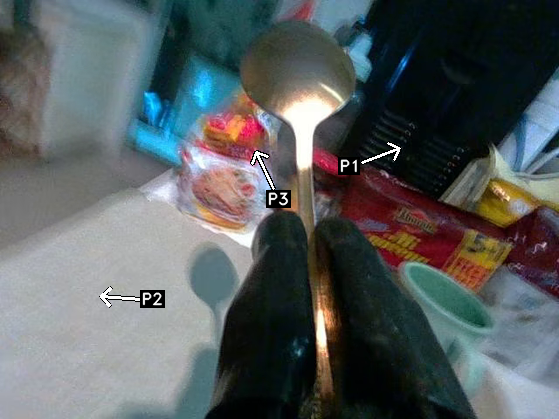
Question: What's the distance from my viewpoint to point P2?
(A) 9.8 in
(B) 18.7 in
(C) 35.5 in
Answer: A

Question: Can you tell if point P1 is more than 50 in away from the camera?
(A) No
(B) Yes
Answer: A

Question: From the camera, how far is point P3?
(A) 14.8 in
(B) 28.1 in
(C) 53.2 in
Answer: A

